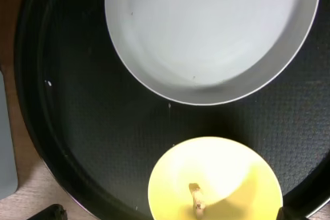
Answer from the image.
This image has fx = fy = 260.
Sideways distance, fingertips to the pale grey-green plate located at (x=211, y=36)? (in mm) 40 to the right
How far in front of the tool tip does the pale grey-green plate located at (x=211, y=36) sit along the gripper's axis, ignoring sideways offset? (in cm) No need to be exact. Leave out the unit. 19
